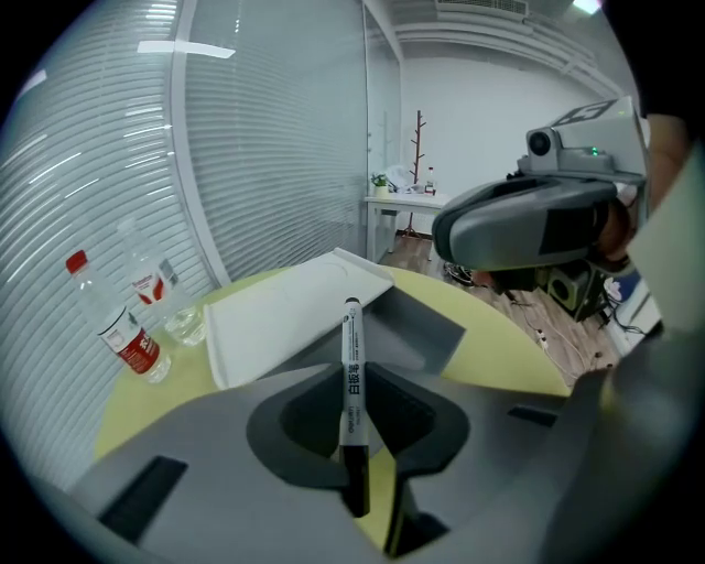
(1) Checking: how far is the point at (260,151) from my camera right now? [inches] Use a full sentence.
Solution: The camera is separated from the point at (260,151) by 15.3 inches.
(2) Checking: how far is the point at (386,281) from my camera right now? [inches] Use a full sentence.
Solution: The camera is separated from the point at (386,281) by 9.5 inches.
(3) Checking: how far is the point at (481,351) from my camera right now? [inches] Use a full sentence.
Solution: The camera is separated from the point at (481,351) by 8.1 inches.
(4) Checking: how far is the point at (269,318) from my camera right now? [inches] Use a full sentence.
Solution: The camera is separated from the point at (269,318) by 7.2 inches.
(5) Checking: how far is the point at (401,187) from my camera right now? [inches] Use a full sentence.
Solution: The camera is separated from the point at (401,187) by 52.9 inches.
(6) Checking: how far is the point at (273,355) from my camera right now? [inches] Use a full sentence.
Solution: The camera is separated from the point at (273,355) by 5.8 inches.
